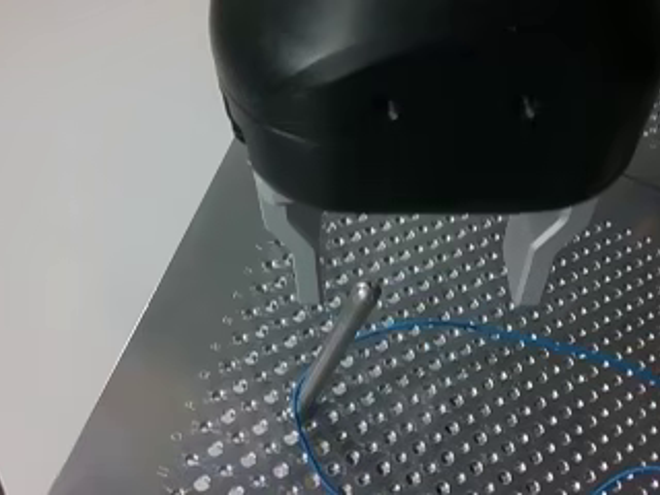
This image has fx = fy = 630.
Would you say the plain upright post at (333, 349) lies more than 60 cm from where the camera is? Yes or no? no
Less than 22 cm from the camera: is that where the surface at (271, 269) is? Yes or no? no
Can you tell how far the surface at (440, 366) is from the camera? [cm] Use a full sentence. The surface at (440, 366) lies at roughly 43.2 cm from the camera.
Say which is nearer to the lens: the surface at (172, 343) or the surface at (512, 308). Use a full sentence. Of the surface at (172, 343) and the surface at (512, 308), the lower depth value goes to the surface at (172, 343).
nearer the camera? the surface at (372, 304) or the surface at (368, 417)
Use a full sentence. Looking at the surface at (372, 304) and the surface at (368, 417), what sits nearer the lens is the surface at (372, 304).
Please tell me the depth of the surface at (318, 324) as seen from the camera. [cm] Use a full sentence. Measured from the camera, the surface at (318, 324) is 42.7 cm away.
